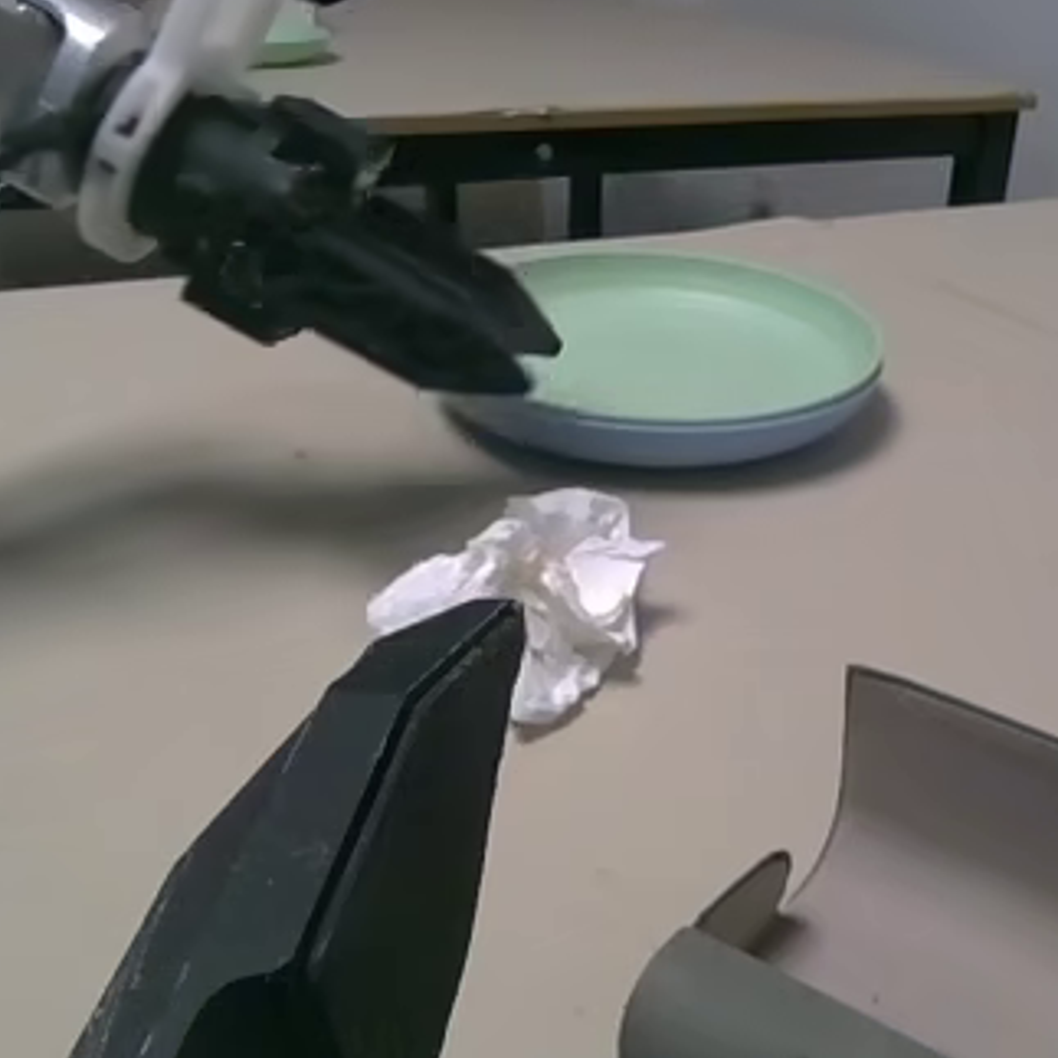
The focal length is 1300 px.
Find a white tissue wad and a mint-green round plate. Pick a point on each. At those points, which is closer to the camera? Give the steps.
White tissue wad: at (561, 551), depth ≈ 37.4 cm
Mint-green round plate: at (702, 358), depth ≈ 55.7 cm
Comparison: 37.4 < 55.7
Closer to the camera: white tissue wad
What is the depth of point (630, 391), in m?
0.52
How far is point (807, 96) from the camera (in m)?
1.30
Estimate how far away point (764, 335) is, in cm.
58.0
